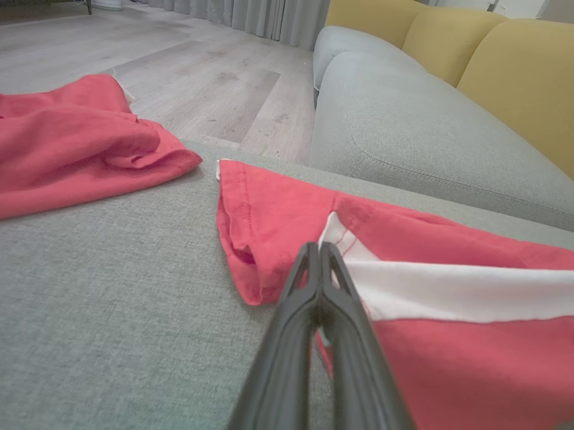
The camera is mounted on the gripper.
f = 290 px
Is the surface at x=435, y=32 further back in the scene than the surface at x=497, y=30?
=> yes
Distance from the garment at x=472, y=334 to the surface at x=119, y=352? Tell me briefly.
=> Straight line: 5.8 in.
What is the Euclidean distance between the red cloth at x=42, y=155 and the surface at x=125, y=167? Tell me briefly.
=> About 1.7 in, straight-line.
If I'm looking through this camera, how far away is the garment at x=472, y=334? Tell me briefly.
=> Somewhere near 4.5 in.
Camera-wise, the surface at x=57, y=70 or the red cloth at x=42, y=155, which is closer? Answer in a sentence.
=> The red cloth at x=42, y=155 is nearer the lens.
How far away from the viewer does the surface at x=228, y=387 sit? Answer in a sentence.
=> I'd estimate 4.5 in.
